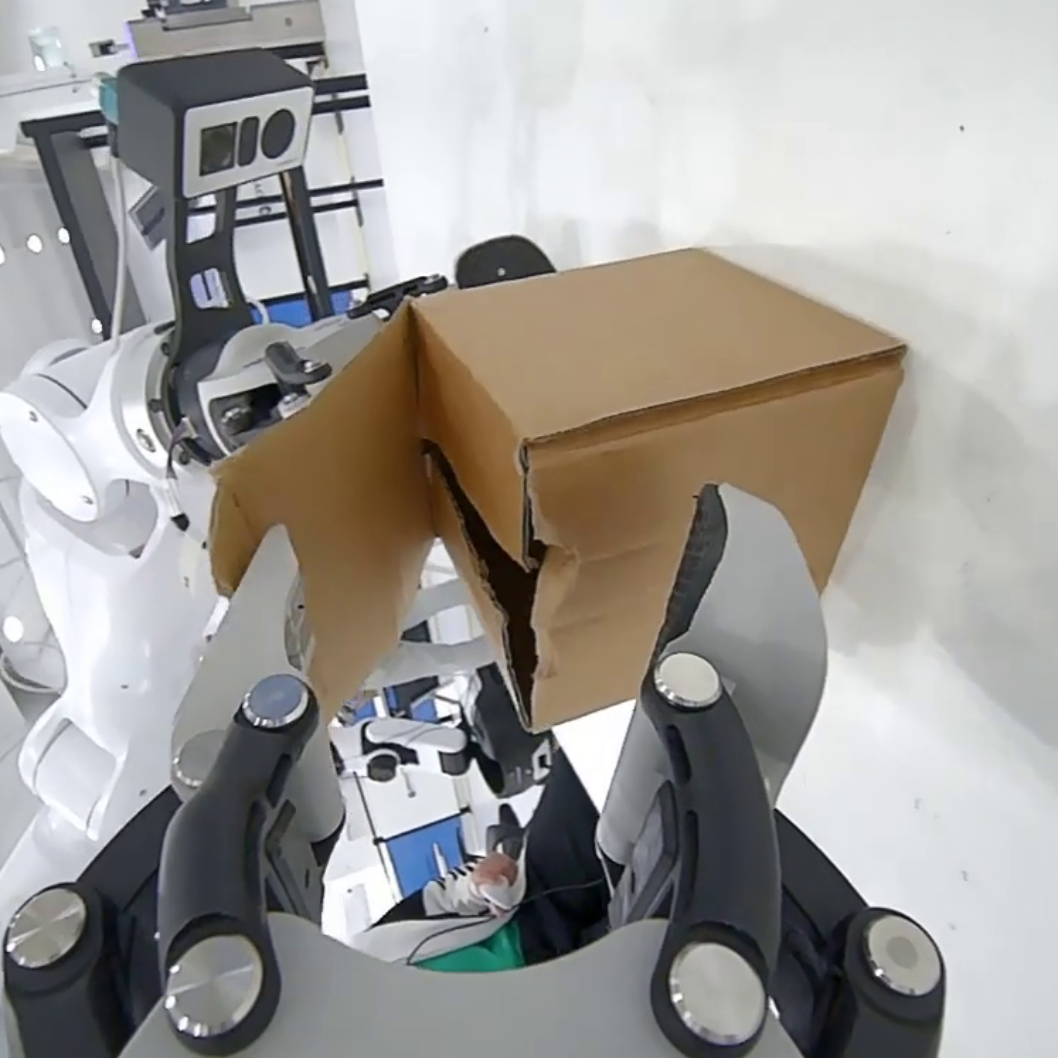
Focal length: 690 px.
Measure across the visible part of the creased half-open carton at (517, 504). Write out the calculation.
True size ≈ 13.3 cm
Edges: (211, 558), (877, 442)
Size in the image = √((877 - 211)² + (558 - 442)²) = 676 px
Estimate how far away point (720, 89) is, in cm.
15.7
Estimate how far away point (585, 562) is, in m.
0.124
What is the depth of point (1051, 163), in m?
0.092
